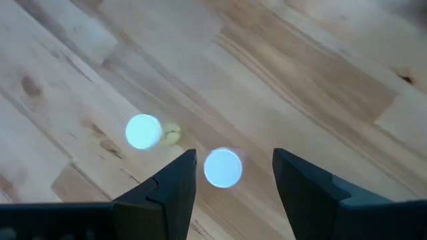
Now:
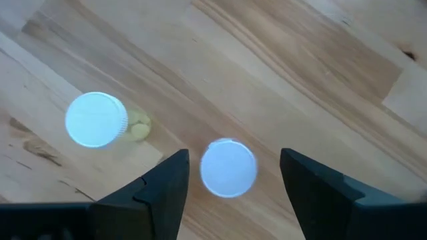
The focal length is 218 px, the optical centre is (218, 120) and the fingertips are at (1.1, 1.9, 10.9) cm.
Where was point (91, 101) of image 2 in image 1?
[140, 120]
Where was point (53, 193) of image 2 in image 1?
[115, 177]
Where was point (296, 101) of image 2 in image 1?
[295, 119]
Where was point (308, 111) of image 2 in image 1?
[306, 127]
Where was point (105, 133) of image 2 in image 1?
[148, 140]
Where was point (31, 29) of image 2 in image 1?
[106, 64]
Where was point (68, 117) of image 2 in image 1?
[127, 129]
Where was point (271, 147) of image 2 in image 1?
[269, 152]
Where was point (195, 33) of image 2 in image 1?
[216, 64]
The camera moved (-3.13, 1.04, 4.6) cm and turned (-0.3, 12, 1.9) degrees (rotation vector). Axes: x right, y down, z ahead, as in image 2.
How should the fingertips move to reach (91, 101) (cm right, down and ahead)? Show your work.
Match in image 1: (140, 120)
Lens distortion: small
Without the rotation = (140, 120) rotated by (0.3, -12, -1.9) degrees = (83, 122)
Disparity in y = 122 - 101 = 21 px
Pixels from centre = 122 - 120 = 2 px
Depth = (focal length * move down - pixels from centre * move ahead) / disparity = (218 * 1.04 - 2 * 4.6) / 21 = (226.72 - 9.2) / 21 = 217.52 / 21 = 10.4 cm
Right of the camera = (x - centre x) * depth / focal length = (91 - 218) * 10.4 / 218 = -6.1 cm
Down from the camera = (y - centre y) * depth / focal length = (101 - 120) * 10.4 / 218 = -0.9 cm
Offset = (right, down, depth) - fingertips = (-6.1, -0.9, 10.4) - (1.1, 1.9, 10.9) = (-7.2, -2.8, -0.5) cm
Is that point where the fingertips would close? no
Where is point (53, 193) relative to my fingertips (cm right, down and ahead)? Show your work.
Match in image 1: (115, 177)
Lens distortion: small
Without the rotation = (115, 177) rotated by (0.3, -12, -1.9) degrees = (55, 188)
Disparity in y = 188 - 193 = -5 px, too small to triangulate
Depth by eye ~ 15.4 cm
Right of the camera ~ -11.8 cm
Down from the camera ~ 5.2 cm
Offset = (right, down, depth) - fingertips = (-11.8, 5.2, 15.4) - (1.1, 1.9, 10.9) = (-12.9, 3.3, 4.5) cm
Is that point where the fingertips would close? no
